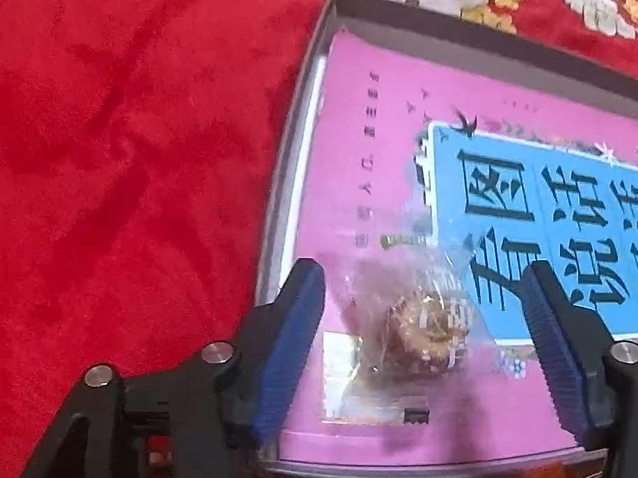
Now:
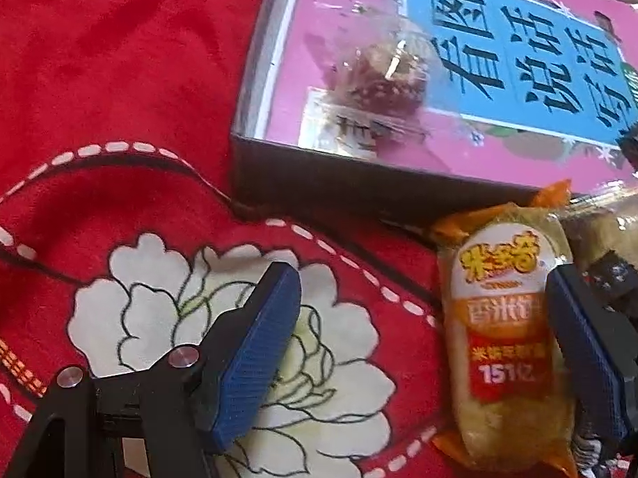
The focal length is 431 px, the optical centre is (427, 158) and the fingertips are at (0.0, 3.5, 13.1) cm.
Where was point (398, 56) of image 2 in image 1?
[431, 307]
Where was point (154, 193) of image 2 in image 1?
out of view
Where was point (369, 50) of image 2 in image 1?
[398, 314]
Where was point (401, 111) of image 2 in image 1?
[437, 380]
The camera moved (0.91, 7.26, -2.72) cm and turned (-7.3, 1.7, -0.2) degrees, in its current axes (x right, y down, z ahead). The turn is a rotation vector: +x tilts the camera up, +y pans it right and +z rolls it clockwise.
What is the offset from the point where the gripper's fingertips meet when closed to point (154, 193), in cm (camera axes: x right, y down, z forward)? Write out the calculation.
Match in image 1: out of view, so can't triangulate
Depth ~ 11.1 cm
Right of the camera ~ -8.3 cm
Down from the camera ~ 1.1 cm
From the fingertips = (right, down, depth) - fingertips = (-8.3, 1.1, 11.1) - (0.0, 3.5, 13.1) = (-8.3, -2.4, -2.0) cm
Between the fingers? no
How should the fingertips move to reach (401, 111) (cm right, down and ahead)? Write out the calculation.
Match in image 1: (437, 380)
Lens distortion: too large to triangulate
Depth ~ 16.2 cm
Right of the camera = (x - centre x) * depth / focal length = (401 - 427) * 16.2 / 431 = -1.0 cm
Down from the camera = (y - centre y) * depth / focal length = (111 - 158) * 16.2 / 431 = -1.8 cm
From the fingertips = (right, down, depth) - fingertips = (-1.0, -1.8, 16.2) - (0.0, 3.5, 13.1) = (-1.0, -5.3, 3.1) cm
Between the fingers? no
